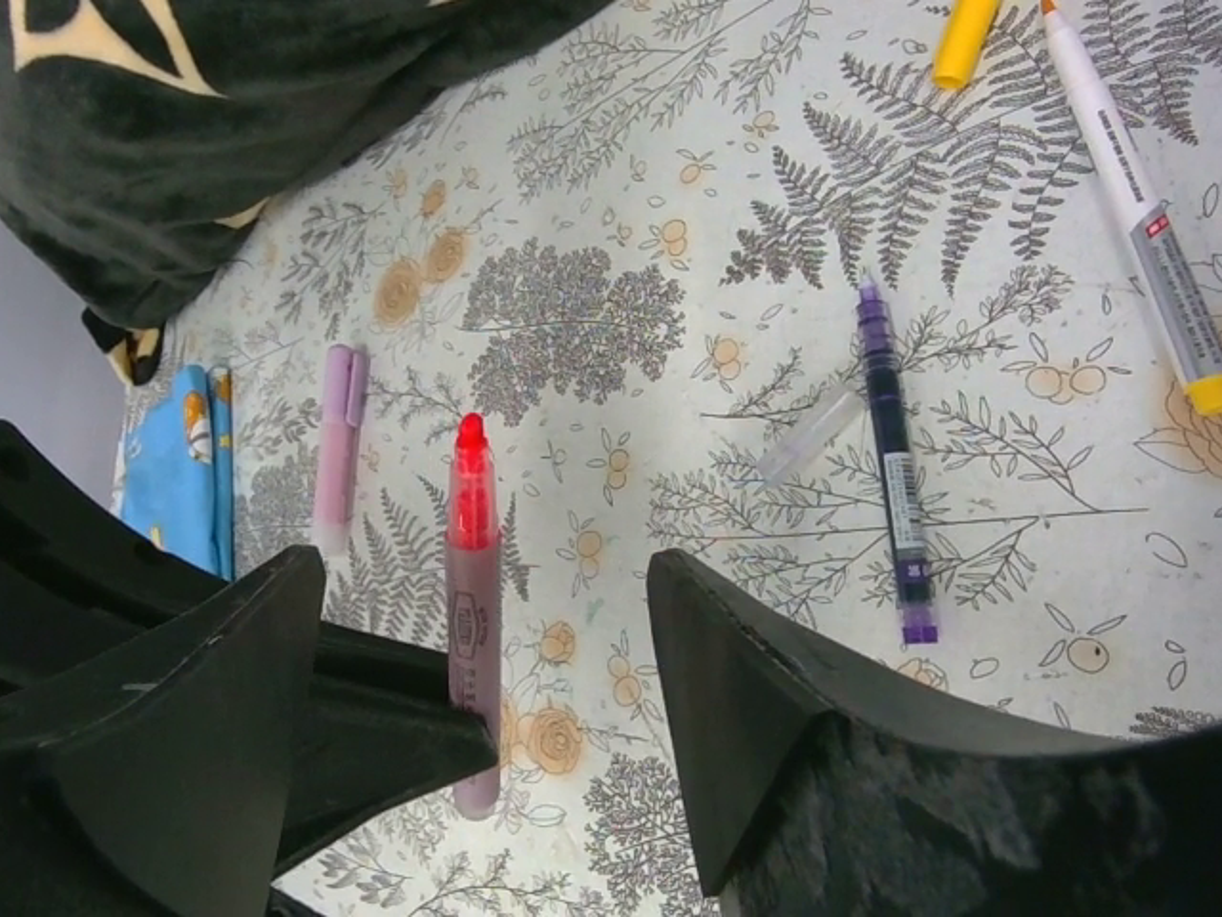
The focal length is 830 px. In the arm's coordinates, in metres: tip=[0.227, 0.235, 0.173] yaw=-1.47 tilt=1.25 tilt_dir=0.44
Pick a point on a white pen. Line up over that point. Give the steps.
White pen: pixel (1192, 339)
Spot straight below the gripper: (506, 571)
Gap right in the picture ≈ 0.095 m
Gap up in the picture ≈ 0.062 m
Picture right, in the arm's axes = (cos(yaw), sin(yaw)) = (cos(-1.47), sin(-1.47)) = (0.101, -0.995)
Picture up, in the arm's axes = (-sin(yaw), cos(yaw)) = (0.995, 0.101)
Move = gap right * picture right + gap up * picture up = 0.095 * (0.101, -0.995) + 0.062 * (0.995, 0.101) = (0.071, -0.088) m
Target = tip + move = (0.227, 0.235) + (0.071, -0.088) = (0.298, 0.147) m
Length of the move = sqrt(0.071^2 + (-0.088)^2) = 0.113 m
Lined up before moving (within 0.02 m)? 0.113 >= 0.02, so no
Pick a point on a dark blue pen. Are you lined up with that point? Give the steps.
Dark blue pen: pixel (883, 386)
Spot straight below the gripper: (506, 571)
Gap right in the picture ≈ 0.019 m
Gap up in the picture ≈ 0.068 m
Picture right, in the arm's axes = (cos(yaw), sin(yaw)) = (cos(-1.47), sin(-1.47)) = (0.101, -0.995)
Picture up, in the arm's axes = (-sin(yaw), cos(yaw)) = (0.995, 0.101)
Move = gap right * picture right + gap up * picture up = 0.019 * (0.101, -0.995) + 0.068 * (0.995, 0.101) = (0.070, -0.012) m
Target = tip + move = (0.227, 0.235) + (0.070, -0.012) = (0.297, 0.223) m
Length of the move = sqrt(0.070^2 + (-0.012)^2) = 0.071 m
Lined up (within 0.02 m)? 0.071 >= 0.02, so no
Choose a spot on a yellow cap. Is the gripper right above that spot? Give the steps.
Yellow cap: pixel (955, 48)
Spot straight below the gripper: (506, 571)
Gap right in the picture ≈ 0.054 m
Gap up in the picture ≈ 0.173 m
Picture right, in the arm's axes = (cos(yaw), sin(yaw)) = (cos(-1.47), sin(-1.47)) = (0.101, -0.995)
Picture up, in the arm's axes = (-sin(yaw), cos(yaw)) = (0.995, 0.101)
Move = gap right * picture right + gap up * picture up = 0.054 * (0.101, -0.995) + 0.173 * (0.995, 0.101) = (0.178, -0.036) m
Target = tip + move = (0.227, 0.235) + (0.178, -0.036) = (0.405, 0.199) m
Length of the move = sqrt(0.178^2 + (-0.036)^2) = 0.182 m
Lined up (within 0.02 m)? 0.182 >= 0.02, so no
